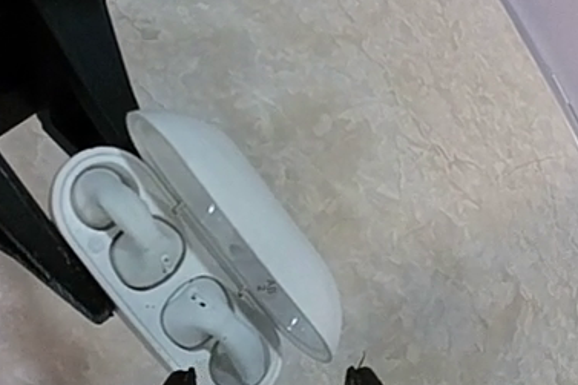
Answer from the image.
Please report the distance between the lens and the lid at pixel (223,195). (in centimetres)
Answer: 9.8cm
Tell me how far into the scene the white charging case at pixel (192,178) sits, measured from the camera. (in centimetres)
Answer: 9.9cm
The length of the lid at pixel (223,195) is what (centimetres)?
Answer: 5.9cm
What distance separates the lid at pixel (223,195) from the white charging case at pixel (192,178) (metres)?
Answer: 0.007m
